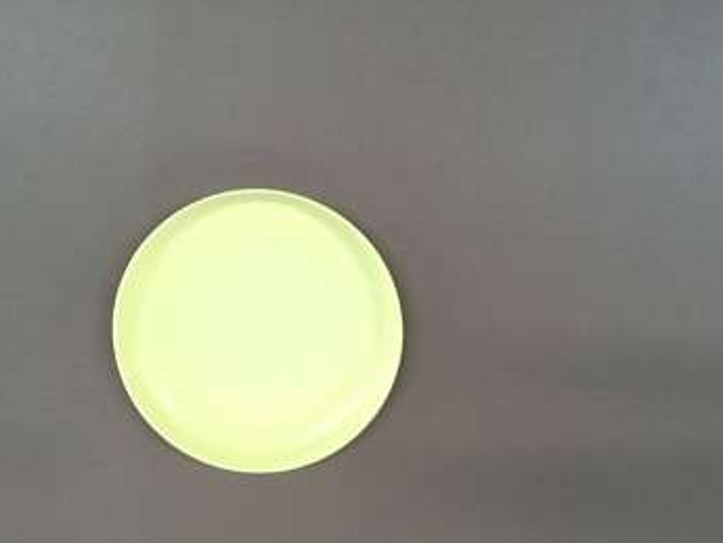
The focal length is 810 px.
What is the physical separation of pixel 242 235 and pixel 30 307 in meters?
0.146

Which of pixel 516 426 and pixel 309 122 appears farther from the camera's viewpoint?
pixel 516 426

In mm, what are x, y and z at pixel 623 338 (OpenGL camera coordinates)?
(171, -44, -538)

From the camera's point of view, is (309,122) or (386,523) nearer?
(309,122)

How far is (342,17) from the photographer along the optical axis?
502mm

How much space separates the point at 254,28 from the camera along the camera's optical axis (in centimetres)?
50.0

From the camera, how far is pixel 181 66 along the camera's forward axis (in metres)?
0.500

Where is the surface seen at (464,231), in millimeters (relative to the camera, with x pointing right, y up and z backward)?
(65, 25, -524)

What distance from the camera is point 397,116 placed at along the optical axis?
0.512m

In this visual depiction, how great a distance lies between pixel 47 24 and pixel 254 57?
0.128m

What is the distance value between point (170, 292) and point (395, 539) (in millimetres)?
227

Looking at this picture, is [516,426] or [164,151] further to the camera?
[516,426]

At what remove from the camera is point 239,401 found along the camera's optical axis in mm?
527

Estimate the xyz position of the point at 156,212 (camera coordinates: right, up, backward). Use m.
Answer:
(-0.130, 0.037, -0.511)

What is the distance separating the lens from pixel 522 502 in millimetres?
550

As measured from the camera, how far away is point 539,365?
53.8cm

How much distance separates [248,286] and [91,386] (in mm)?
125

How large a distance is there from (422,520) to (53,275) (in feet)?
0.967

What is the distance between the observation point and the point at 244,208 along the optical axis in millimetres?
510

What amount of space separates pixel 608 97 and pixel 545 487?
25.7cm

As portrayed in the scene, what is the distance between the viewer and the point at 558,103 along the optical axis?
0.517 metres
